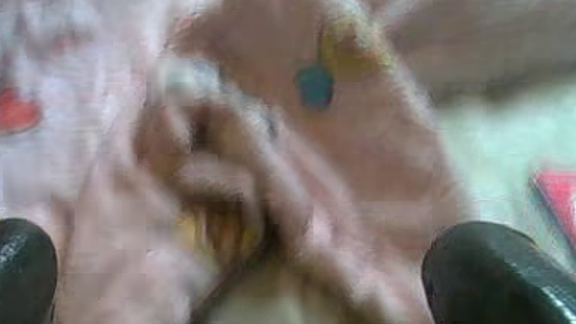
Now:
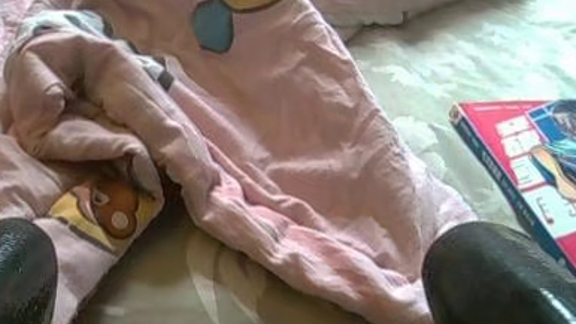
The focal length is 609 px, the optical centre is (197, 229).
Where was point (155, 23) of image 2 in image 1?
[264, 82]
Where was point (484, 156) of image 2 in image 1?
[553, 221]
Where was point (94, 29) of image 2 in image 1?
[215, 88]
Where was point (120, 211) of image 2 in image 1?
[228, 239]
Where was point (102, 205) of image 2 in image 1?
[214, 234]
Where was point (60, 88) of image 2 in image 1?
[188, 138]
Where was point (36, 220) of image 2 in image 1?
[161, 242]
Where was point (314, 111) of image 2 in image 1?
[398, 170]
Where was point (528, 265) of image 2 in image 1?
on the gripper
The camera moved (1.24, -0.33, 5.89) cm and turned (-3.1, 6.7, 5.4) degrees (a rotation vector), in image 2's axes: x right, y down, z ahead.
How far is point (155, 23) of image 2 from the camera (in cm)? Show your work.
Match in image 1: (264, 82)
Lens distortion: small
Without the rotation = (264, 82) rotated by (3.1, -6.7, -5.4) degrees = (177, 45)
Parallax in x = 177 − 155 = 22 px
Pixels from centre = 177 − 197 = -20 px
Depth = (focal length × move right − pixels from centre × move ahead) / parallax = (609 × 1.24 − (-20) × 5.89) / 22 = (755.16 − (-117.8)) / 22 = 872.96 / 22 = 39.7 cm
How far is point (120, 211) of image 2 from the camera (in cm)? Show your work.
Match in image 1: (228, 239)
Lens distortion: small
Without the rotation = (228, 239) rotated by (3.1, -6.7, -5.4) degrees = (156, 206)
Parallax in x = 156 − 120 = 36 px
Pixels from centre = 156 − 197 = -41 px
Depth = (focal length × move right − pixels from centre × move ahead) / parallax = (609 × 1.24 − (-41) × 5.89) / 36 = (755.16 − (-241.49)) / 36 = 996.65 / 36 = 27.7 cm
